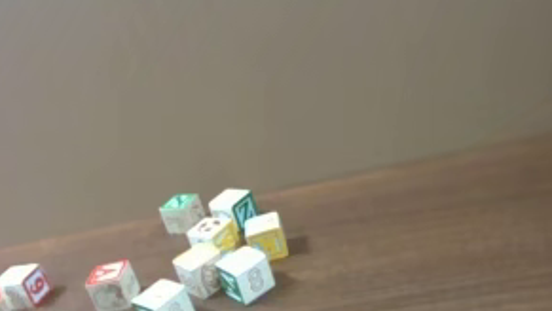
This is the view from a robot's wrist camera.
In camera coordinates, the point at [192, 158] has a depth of 654 millimetres.
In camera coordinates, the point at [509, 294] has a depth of 385 millimetres.
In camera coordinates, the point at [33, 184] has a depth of 689 millimetres.
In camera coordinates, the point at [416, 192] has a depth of 556 millimetres.
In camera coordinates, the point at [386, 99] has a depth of 601 millimetres.
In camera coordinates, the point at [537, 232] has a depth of 441 millimetres.
